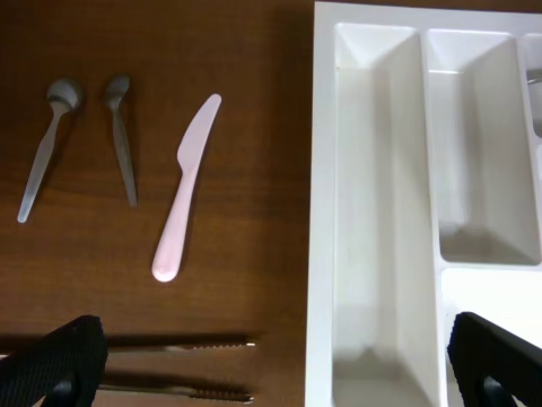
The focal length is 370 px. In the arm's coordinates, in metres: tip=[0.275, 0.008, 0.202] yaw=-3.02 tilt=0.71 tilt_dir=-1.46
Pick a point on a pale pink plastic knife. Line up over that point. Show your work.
Pale pink plastic knife: pixel (167, 259)
Spot straight below the gripper: (272, 311)
Offset right in the image ≈ -0.087 m
Offset up in the image ≈ 0.040 m
Image right, in the arm's axes = (cos(yaw), sin(yaw)) = (cos(-3.02), sin(-3.02)) = (-0.993, -0.121)
Image up, in the arm's axes = (-sin(yaw), cos(yaw)) = (0.121, -0.993)
Move = offset right · image right + offset up · image up = -0.087 · (-0.993, -0.121) + 0.040 · (0.121, -0.993) = (0.091, -0.029) m
Target = tip + move = (0.275, 0.008) + (0.091, -0.029) = (0.366, -0.021) m
Distance to move = √(0.091² + (-0.029)²) = 0.096 m
Lined up already (within 0.02 m)? 0.096 ≥ 0.02, so no
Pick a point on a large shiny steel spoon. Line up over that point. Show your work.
Large shiny steel spoon: pixel (64, 91)
Spot straight below the gripper: (272, 311)
Offset right in the image ≈ -0.192 m
Offset up in the image ≈ 0.190 m
Image right, in the arm's axes = (cos(yaw), sin(yaw)) = (cos(-3.02), sin(-3.02)) = (-0.993, -0.121)
Image up, in the arm's axes = (-sin(yaw), cos(yaw)) = (0.121, -0.993)
Move = offset right · image right + offset up · image up = -0.192 · (-0.993, -0.121) + 0.190 · (0.121, -0.993) = (0.214, -0.165) m
Target = tip + move = (0.275, 0.008) + (0.214, -0.165) = (0.489, -0.157) m
Distance to move = √(0.214² + (-0.165)²) = 0.270 m
Lined up already (within 0.02 m)? 0.270 ≥ 0.02, so no
